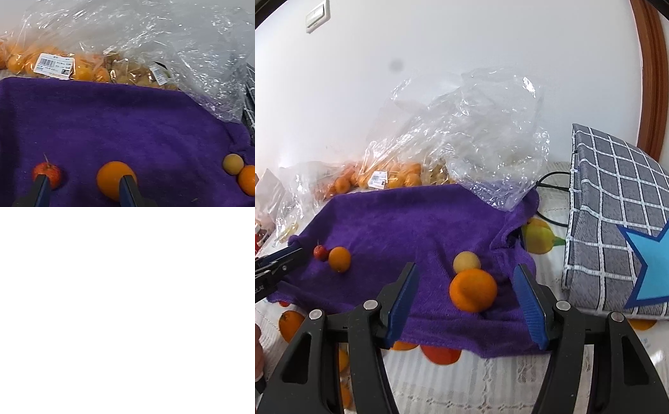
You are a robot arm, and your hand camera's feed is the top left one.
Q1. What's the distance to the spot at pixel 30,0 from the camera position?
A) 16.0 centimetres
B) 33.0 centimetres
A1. B) 33.0 centimetres

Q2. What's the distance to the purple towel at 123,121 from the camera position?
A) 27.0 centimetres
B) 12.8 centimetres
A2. A) 27.0 centimetres

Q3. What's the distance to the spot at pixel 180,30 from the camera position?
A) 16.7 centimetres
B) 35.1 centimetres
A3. B) 35.1 centimetres

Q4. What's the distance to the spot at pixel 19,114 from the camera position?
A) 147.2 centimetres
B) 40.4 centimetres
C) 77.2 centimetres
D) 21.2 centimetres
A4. D) 21.2 centimetres

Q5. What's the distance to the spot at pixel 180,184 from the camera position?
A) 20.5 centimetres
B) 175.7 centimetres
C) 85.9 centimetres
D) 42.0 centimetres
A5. A) 20.5 centimetres

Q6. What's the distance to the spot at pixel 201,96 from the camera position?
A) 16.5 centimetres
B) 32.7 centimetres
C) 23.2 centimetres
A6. B) 32.7 centimetres

